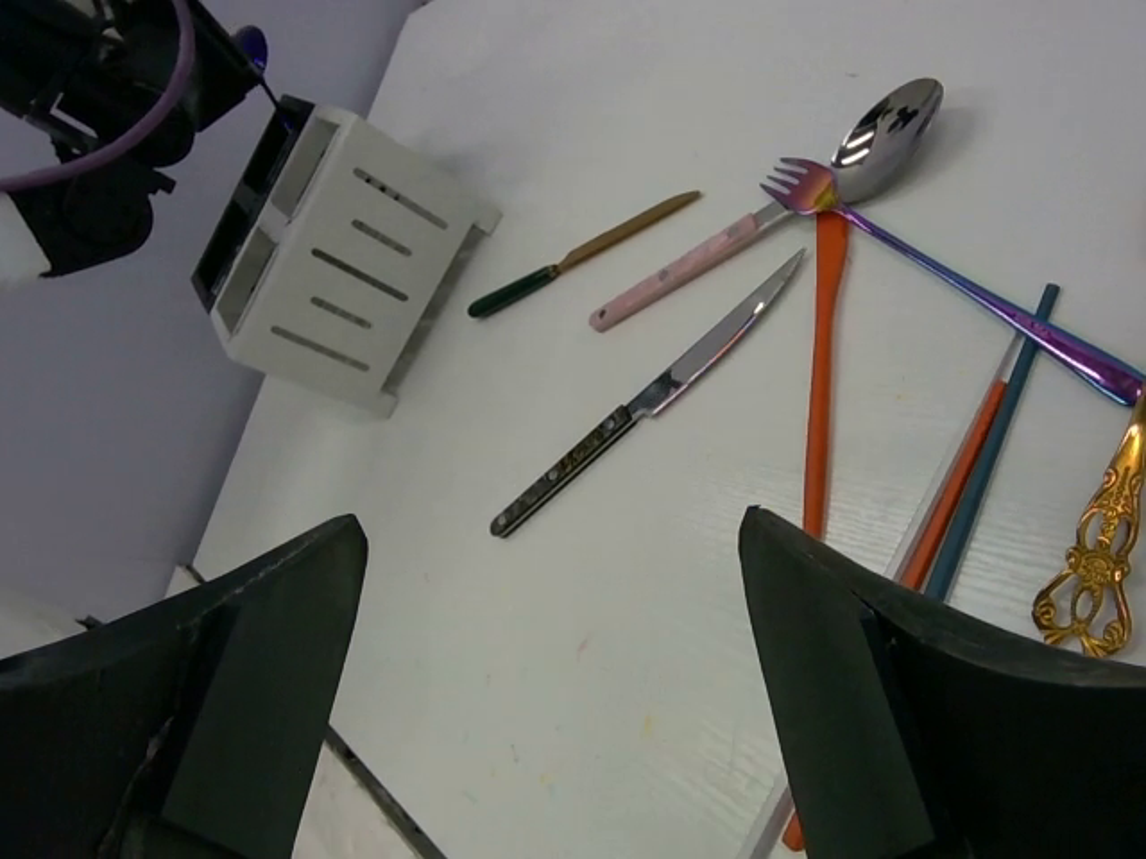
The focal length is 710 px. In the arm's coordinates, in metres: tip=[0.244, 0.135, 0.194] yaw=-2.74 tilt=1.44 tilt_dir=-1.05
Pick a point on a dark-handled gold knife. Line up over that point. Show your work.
Dark-handled gold knife: at (584, 256)
Going straight down, the gripper lands at: (880, 655)
Gap right in the image ~ -0.123 m
Gap up in the image ~ 0.266 m
Image right, in the arm's axes = (cos(yaw), sin(yaw)) = (cos(-2.74), sin(-2.74)) = (-0.920, -0.391)
Image up, in the arm's axes = (-sin(yaw), cos(yaw)) = (0.391, -0.920)
Move = gap right * image right + gap up * image up = -0.123 * (-0.920, -0.391) + 0.266 * (0.391, -0.920) = (0.217, -0.197) m
Goal = tip + move = (0.244, 0.135) + (0.217, -0.197) = (0.461, -0.062) m
Distance to move = sqrt(0.217**2 + (-0.197)**2) = 0.293 m
Lined up before moving (within 0.02 m)? 0.293 >= 0.02, so no
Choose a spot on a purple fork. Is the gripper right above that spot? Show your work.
Purple fork: at (1003, 314)
Going straight down, the gripper lands at: (880, 655)
Gap right in the image ~ 0.077 m
Gap up in the image ~ 0.111 m
Image right, in the arm's axes = (cos(yaw), sin(yaw)) = (cos(-2.74), sin(-2.74)) = (-0.920, -0.391)
Image up, in the arm's axes = (-sin(yaw), cos(yaw)) = (0.391, -0.920)
Move = gap right * image right + gap up * image up = 0.077 * (-0.920, -0.391) + 0.111 * (0.391, -0.920) = (-0.027, -0.132) m
Goal = tip + move = (0.244, 0.135) + (-0.027, -0.132) = (0.217, 0.003) m
Distance to move = sqrt((-0.027)**2 + (-0.132)**2) = 0.135 m
Lined up (within 0.02 m)? 0.135 >= 0.02, so no
